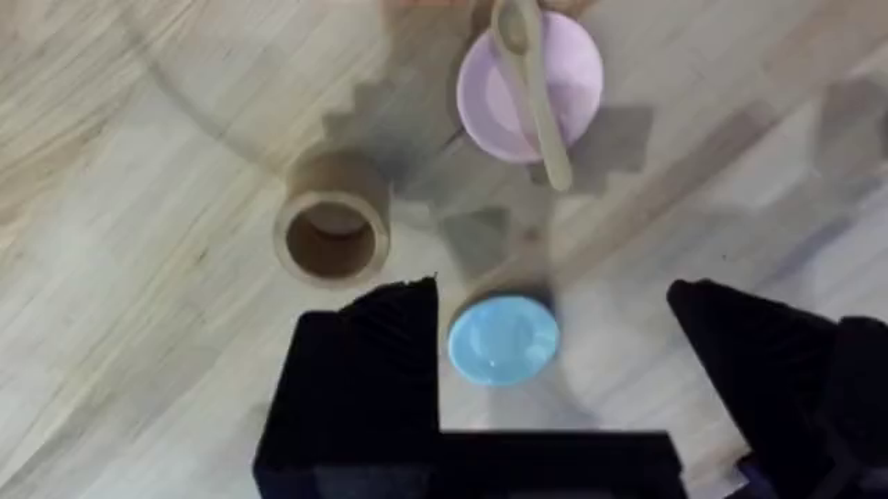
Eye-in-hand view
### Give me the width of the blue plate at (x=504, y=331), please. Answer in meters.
The blue plate at (x=504, y=331): about 0.078 meters.

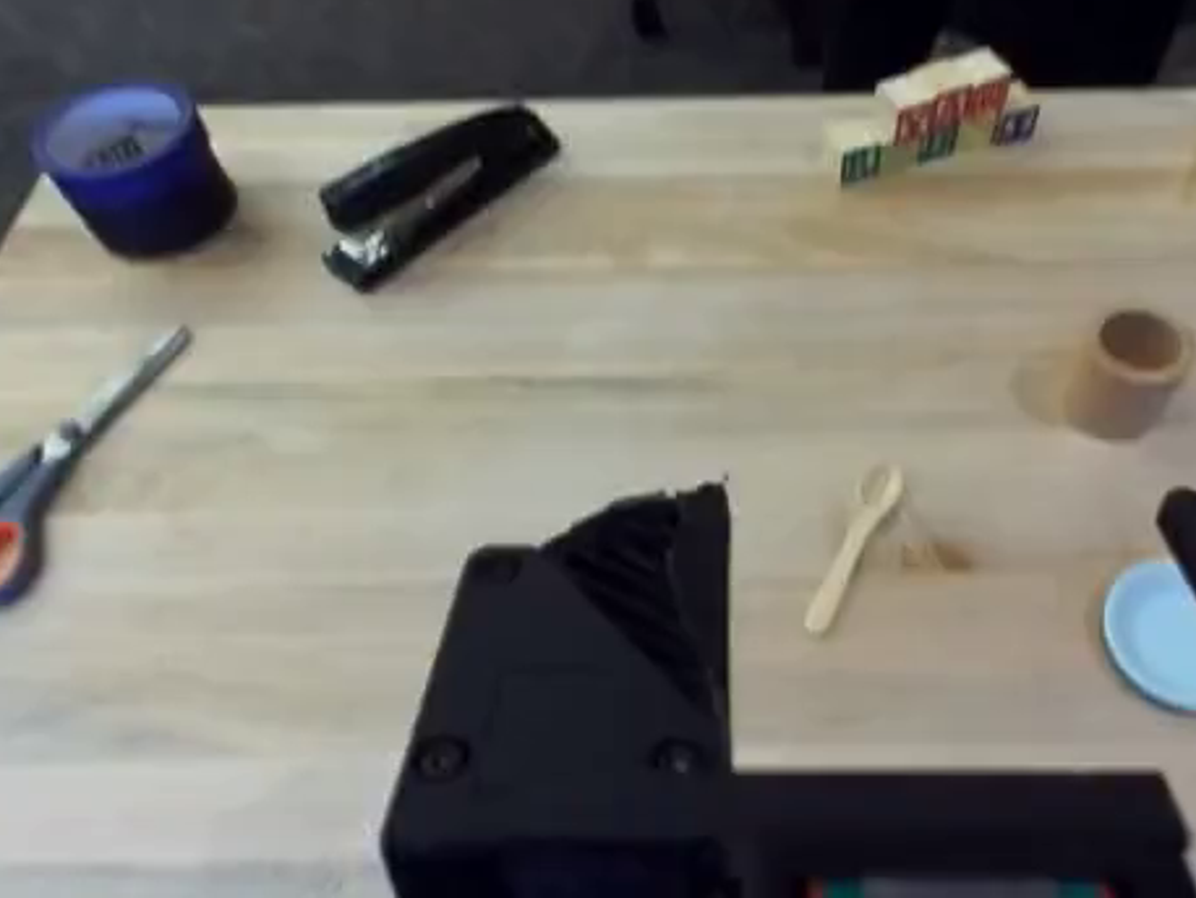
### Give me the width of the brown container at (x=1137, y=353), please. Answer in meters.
The brown container at (x=1137, y=353): about 0.053 meters.

